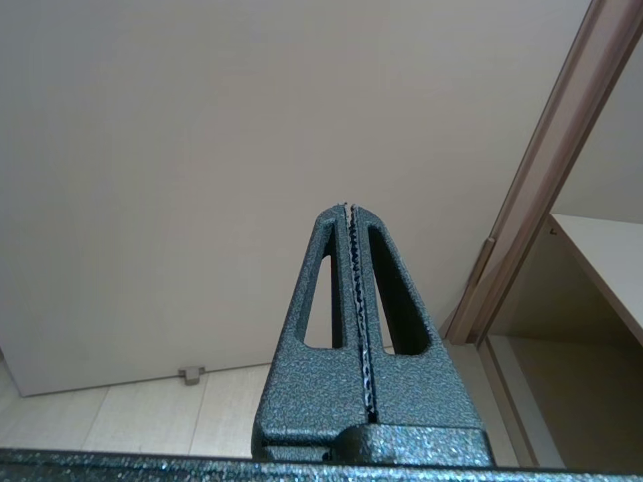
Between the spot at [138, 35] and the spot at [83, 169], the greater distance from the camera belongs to the spot at [83, 169].
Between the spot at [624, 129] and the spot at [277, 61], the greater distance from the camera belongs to the spot at [624, 129].
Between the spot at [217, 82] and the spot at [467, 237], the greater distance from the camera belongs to the spot at [467, 237].
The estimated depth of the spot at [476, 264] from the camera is 898 mm.
